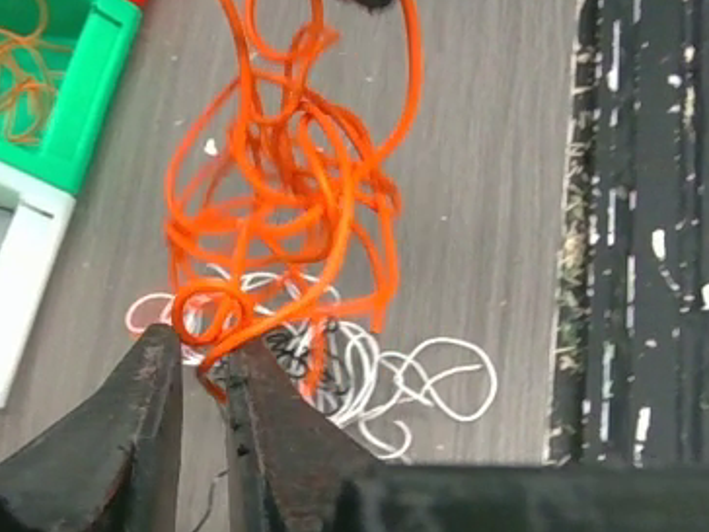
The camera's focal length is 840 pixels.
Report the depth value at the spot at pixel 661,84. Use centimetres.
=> 45.5
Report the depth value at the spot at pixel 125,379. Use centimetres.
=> 11.4
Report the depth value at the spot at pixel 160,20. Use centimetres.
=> 50.7
